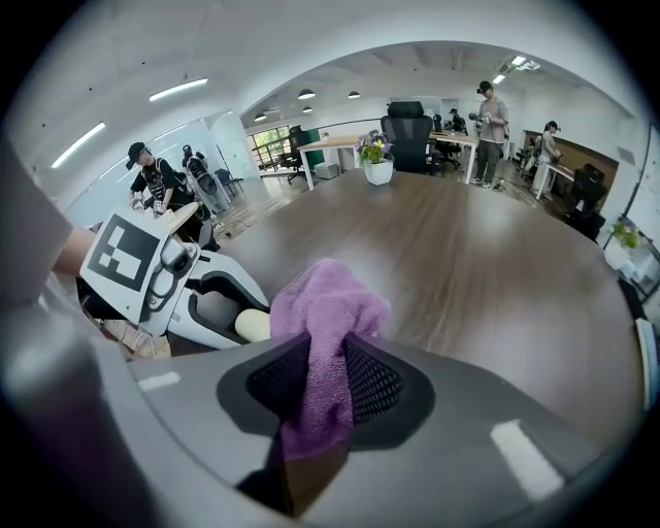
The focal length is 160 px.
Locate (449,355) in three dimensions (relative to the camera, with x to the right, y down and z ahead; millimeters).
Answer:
(126, 103, 124)

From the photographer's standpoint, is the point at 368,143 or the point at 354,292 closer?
the point at 354,292

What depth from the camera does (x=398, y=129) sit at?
4.068 feet

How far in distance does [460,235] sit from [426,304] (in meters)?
0.173

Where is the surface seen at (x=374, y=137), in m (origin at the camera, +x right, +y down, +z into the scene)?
(0.126, -0.334, 0.362)

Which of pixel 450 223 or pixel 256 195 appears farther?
pixel 256 195

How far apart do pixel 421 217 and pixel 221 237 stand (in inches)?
105.13

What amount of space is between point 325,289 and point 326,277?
0.011 m

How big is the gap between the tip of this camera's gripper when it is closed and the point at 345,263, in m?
0.150

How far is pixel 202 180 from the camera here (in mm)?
2337

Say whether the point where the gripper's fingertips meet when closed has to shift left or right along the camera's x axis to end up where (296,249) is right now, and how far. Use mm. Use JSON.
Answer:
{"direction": "left", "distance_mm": 57}

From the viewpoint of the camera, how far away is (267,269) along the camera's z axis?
26.9cm

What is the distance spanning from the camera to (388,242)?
26.1cm

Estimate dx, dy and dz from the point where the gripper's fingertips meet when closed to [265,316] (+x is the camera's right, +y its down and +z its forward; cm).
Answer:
(-6.9, 1.7, 6.5)

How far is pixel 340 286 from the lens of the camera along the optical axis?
0.128 meters

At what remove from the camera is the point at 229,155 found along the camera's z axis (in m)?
4.264

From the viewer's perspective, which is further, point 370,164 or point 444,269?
point 370,164

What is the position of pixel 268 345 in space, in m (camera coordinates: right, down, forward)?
(-0.034, 0.050, 0.077)

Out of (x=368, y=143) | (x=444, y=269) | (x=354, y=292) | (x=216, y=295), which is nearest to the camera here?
(x=354, y=292)

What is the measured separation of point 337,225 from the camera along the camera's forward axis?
1.075 ft

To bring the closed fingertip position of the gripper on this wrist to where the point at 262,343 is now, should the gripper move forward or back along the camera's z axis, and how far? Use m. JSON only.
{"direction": "back", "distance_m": 0.028}

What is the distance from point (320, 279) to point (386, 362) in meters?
0.079

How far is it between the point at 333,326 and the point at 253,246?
0.302m

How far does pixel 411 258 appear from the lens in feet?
0.743

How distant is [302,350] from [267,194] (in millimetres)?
3586

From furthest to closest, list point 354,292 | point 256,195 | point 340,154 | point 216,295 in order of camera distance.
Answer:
1. point 256,195
2. point 340,154
3. point 216,295
4. point 354,292

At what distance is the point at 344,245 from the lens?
276 millimetres
